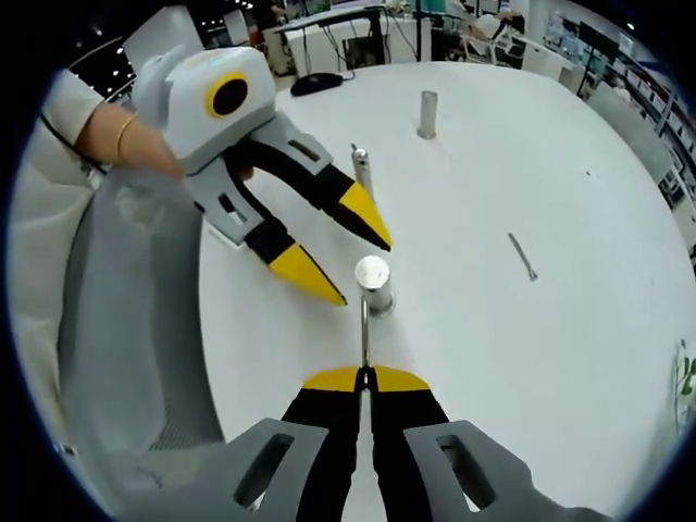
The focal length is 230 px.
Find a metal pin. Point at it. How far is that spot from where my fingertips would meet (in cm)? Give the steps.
Where the fingertips would meet: pixel (366, 370), depth ≈ 12.5 cm
Metal pin: pixel (373, 272), depth ≈ 12.3 cm
Forward = object depth − fingertip depth = 12.3 − 12.5 = -0.2 cm
Right of the fingertips ≈ 0.3 cm
Down from the fingertips ≈ -5.8 cm
Straight-line distance = √(forward² + right² + down²) = √((-0.2)² + 0.3² + (-5.8)²) = 5.8 cm
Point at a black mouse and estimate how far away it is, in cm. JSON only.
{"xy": [315, 82], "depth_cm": 34.8}
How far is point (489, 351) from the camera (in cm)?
15.3
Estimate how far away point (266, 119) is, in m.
0.13
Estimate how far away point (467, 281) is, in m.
0.18
